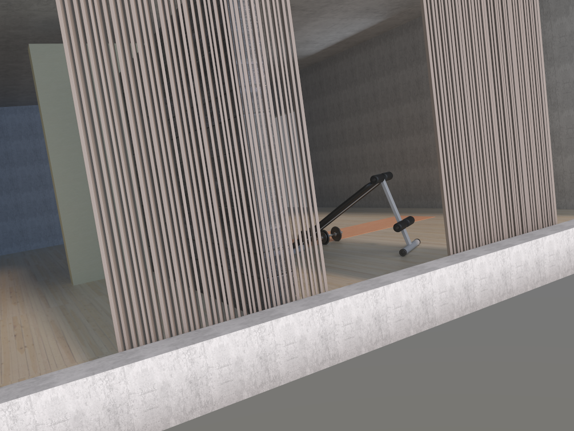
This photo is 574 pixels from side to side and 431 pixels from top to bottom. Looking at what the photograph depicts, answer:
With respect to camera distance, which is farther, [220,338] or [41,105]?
[41,105]

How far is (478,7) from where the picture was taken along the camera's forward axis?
324 cm

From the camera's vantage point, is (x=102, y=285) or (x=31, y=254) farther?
(x=31, y=254)

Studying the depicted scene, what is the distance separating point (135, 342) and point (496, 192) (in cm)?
246

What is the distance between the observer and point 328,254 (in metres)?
5.10

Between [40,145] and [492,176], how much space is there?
359 inches

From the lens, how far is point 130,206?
2.19 meters

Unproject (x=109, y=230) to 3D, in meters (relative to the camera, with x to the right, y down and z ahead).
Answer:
(-0.76, 0.06, 2.17)

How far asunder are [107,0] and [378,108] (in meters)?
4.70

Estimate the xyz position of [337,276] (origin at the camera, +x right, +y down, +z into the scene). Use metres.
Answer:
(0.41, 0.50, 4.10)

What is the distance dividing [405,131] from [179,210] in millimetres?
6158

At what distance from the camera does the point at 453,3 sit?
3126 millimetres

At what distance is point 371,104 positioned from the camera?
844cm

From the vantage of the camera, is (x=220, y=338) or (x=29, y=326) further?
(x=29, y=326)

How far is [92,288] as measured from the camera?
5040 millimetres

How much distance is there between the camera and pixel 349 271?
424 cm

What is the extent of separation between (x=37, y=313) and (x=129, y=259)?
2.60m

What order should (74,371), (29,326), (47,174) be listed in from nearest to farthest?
(74,371)
(29,326)
(47,174)

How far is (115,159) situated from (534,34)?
298cm

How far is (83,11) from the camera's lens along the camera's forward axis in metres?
2.09

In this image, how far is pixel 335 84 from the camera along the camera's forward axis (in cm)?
920

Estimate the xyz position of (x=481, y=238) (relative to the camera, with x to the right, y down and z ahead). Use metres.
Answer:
(1.27, 0.15, 3.31)

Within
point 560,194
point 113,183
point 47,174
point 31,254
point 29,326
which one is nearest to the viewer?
point 113,183
